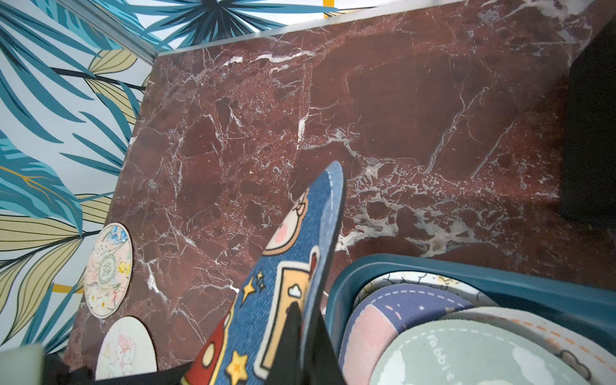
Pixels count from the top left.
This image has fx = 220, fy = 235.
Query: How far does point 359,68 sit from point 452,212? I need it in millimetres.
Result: 209 millimetres
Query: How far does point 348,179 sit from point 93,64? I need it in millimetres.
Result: 643 millimetres
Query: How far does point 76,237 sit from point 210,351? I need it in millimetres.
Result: 643 millimetres
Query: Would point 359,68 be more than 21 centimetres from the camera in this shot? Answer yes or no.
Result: Yes.
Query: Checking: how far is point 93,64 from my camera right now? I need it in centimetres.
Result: Around 50.2 centimetres.
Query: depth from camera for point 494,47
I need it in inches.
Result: It's about 9.3 inches away.
